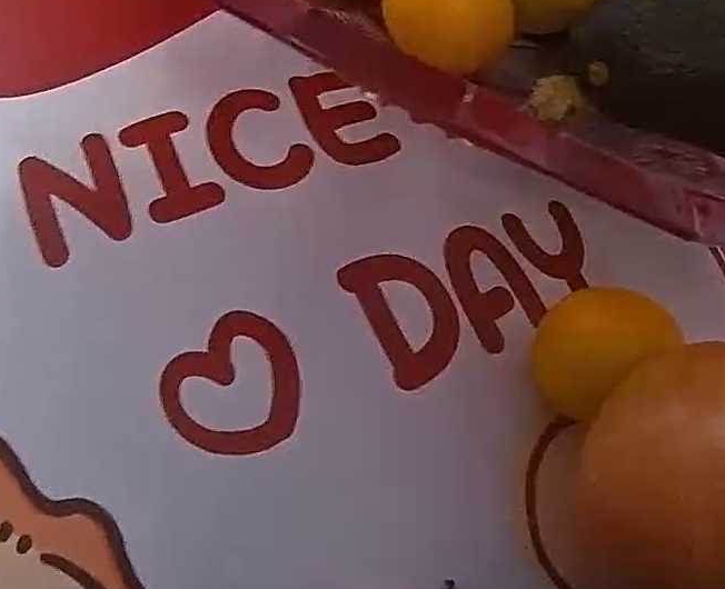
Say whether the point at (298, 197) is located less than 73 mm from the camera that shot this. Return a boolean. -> false
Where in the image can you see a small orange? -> (597, 350)
